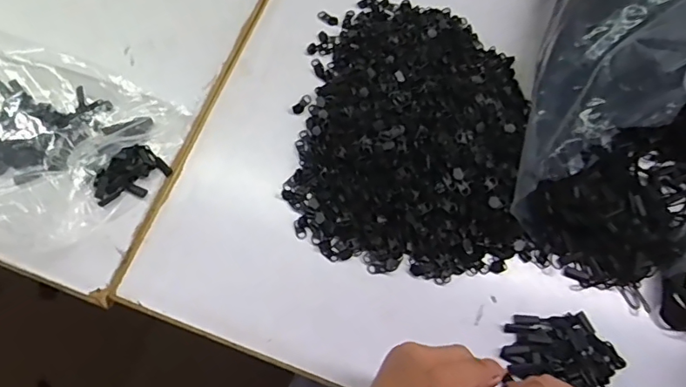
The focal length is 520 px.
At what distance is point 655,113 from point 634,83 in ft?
0.128

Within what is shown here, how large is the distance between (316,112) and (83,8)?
1.072ft

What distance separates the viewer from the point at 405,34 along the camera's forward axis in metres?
0.614

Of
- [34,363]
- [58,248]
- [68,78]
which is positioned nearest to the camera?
[58,248]

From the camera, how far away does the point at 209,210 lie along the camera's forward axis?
554 millimetres

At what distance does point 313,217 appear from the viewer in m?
0.546

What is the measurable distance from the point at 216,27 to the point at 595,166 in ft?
1.527

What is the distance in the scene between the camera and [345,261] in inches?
21.20

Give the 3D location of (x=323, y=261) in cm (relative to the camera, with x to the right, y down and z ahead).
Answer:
(-2.1, 6.9, 53.9)

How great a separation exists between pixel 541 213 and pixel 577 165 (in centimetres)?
7.5

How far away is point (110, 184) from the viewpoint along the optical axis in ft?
1.798

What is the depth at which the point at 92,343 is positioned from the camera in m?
1.208

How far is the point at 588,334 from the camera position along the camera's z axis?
1.722ft

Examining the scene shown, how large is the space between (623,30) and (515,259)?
26.3 centimetres

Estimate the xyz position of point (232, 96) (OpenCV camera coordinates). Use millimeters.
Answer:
(-129, -113, 596)

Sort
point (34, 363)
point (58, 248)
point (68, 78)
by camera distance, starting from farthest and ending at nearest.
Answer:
point (34, 363) → point (68, 78) → point (58, 248)

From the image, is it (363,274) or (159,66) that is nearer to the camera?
(363,274)

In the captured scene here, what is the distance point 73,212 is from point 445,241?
38.4 cm

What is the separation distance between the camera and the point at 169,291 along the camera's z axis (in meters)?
0.520

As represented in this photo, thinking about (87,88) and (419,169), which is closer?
(419,169)

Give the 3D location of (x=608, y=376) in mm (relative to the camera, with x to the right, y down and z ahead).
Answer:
(250, 173, 501)

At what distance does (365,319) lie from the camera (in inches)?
20.72
